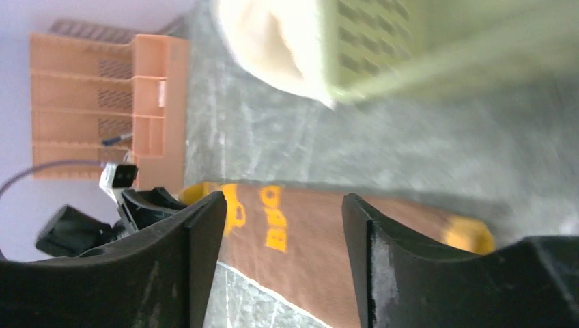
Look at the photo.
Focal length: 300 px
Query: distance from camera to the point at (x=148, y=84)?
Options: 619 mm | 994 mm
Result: 619 mm
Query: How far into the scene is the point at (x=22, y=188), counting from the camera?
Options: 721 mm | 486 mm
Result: 721 mm
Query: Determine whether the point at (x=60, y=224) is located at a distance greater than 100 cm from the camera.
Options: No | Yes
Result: No
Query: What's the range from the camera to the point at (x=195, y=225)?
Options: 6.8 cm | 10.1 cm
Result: 10.1 cm
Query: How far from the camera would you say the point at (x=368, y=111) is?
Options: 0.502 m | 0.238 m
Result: 0.238 m
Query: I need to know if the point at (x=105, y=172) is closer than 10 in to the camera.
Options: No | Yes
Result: No
